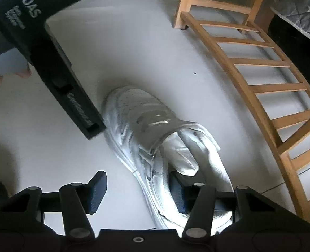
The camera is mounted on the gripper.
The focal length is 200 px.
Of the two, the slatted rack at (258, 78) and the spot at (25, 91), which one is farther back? The slatted rack at (258, 78).
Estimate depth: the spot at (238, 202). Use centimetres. 7.5 centimetres.
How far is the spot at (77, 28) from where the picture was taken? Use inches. 17.0 inches.
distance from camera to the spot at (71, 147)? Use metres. 0.245 metres.
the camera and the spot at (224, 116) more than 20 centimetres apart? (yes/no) Yes.
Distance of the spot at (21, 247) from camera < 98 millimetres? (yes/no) Yes.
